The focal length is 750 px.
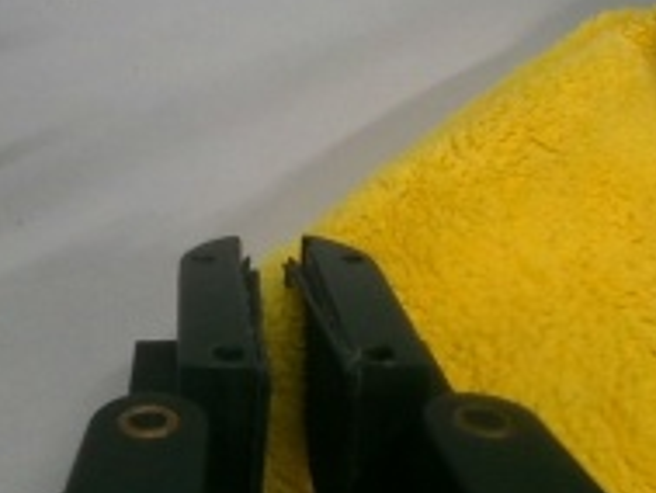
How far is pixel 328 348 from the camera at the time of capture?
3.25 inches

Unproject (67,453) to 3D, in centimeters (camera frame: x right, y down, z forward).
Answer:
(-3.7, 2.9, 10.2)

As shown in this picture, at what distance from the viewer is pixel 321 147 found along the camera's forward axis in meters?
0.143

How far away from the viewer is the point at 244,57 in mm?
147

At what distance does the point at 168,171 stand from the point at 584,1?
117mm

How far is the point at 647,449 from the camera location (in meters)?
0.106

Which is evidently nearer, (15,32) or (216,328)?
(216,328)

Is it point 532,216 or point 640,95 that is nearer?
point 532,216

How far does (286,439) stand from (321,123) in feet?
0.236

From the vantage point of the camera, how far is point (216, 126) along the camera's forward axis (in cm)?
13.7

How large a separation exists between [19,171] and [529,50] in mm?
116

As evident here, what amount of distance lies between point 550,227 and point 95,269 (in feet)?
0.228

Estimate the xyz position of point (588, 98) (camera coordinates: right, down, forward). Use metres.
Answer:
(0.043, -0.025, 0.136)

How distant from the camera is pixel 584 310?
113mm

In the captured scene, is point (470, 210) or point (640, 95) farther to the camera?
point (640, 95)

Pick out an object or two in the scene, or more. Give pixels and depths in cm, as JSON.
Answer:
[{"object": "yellow cloth", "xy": [640, 296], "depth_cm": 11.9}]

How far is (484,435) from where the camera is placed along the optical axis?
0.223ft

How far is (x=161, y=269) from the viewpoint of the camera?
0.120 m
